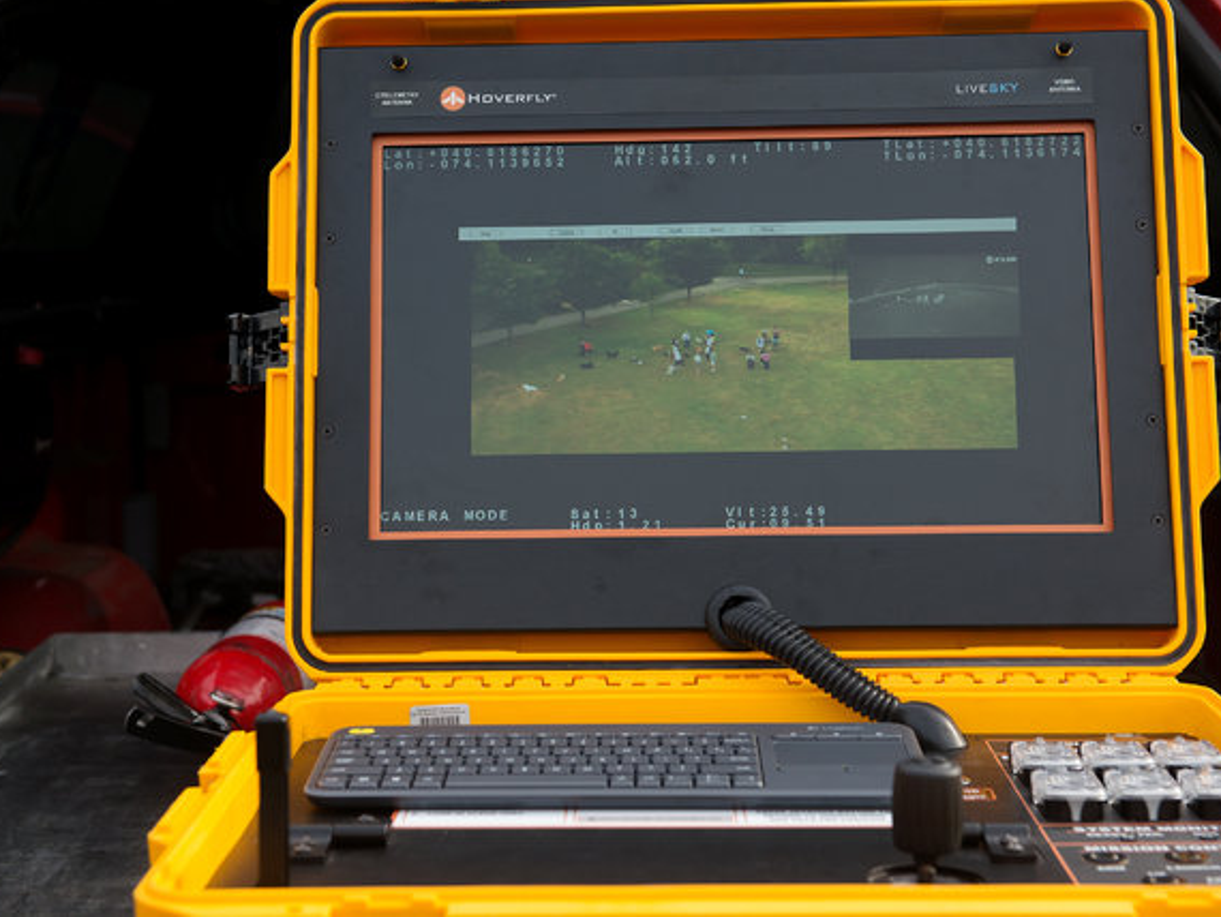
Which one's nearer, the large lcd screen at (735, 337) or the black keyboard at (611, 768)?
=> The black keyboard
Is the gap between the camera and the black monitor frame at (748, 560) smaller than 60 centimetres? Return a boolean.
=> False
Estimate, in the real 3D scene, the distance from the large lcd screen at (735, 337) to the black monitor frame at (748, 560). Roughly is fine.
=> Approx. 15 centimetres
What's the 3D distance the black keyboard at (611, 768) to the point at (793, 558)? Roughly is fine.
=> Approx. 22 centimetres
